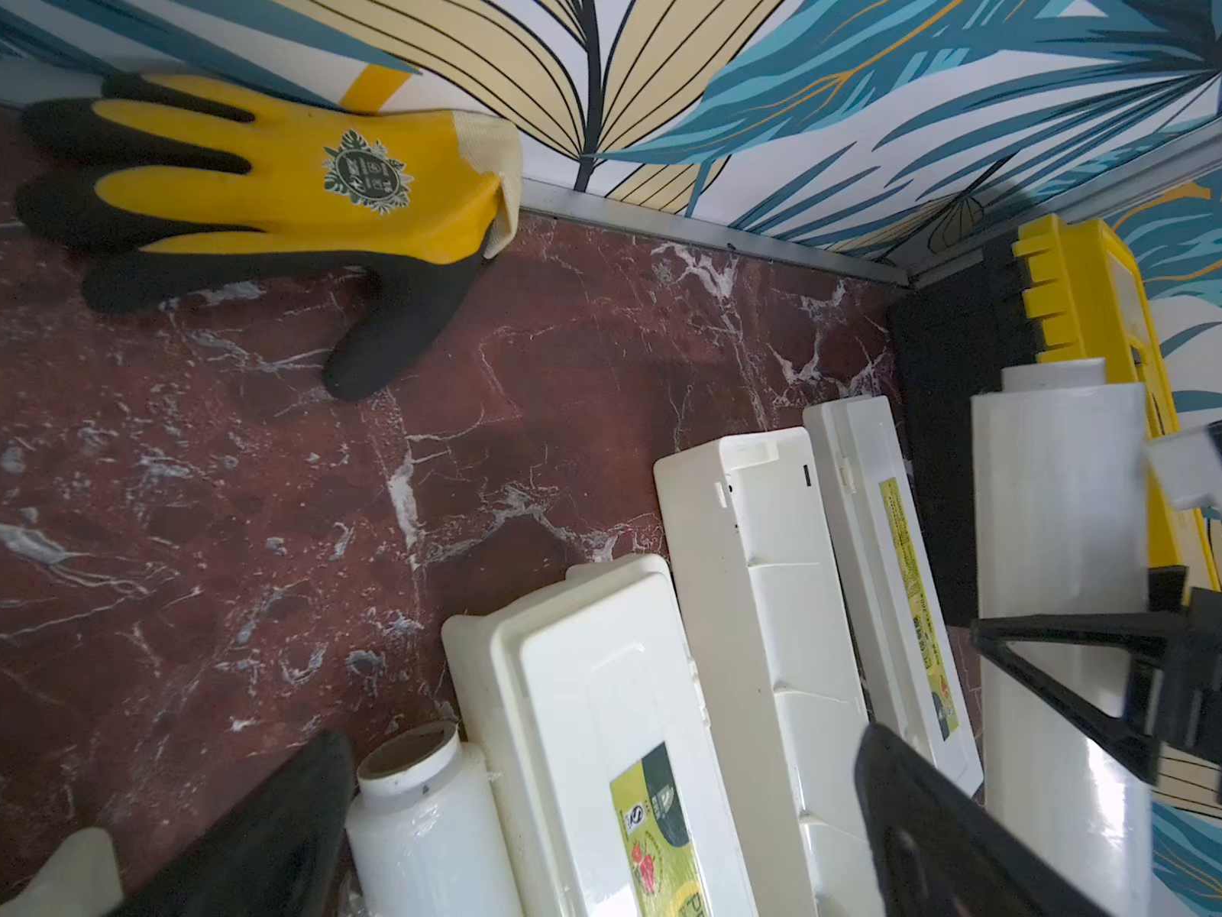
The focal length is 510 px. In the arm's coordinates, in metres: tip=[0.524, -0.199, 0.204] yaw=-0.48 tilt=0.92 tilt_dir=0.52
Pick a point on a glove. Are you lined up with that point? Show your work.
Glove: at (282, 182)
Where the gripper would land if it went straight down: (374, 663)
Error right in the picture ≈ -0.066 m
Error up in the picture ≈ 0.194 m
Picture right, in the arm's axes = (cos(yaw), sin(yaw)) = (cos(-0.48), sin(-0.48)) = (0.887, -0.462)
Picture up, in the arm's axes = (-sin(yaw), cos(yaw)) = (0.462, 0.887)
Move = error right × picture right + error up × picture up = -0.066 × (0.887, -0.462) + 0.194 × (0.462, 0.887) = (0.031, 0.203) m
Target = tip + move = (0.524, -0.199) + (0.031, 0.203) = (0.555, 0.004) m
Length of the move = √(0.031² + 0.203²) = 0.205 m
Lined up (within 0.02 m)? 0.205 ≥ 0.02, so no
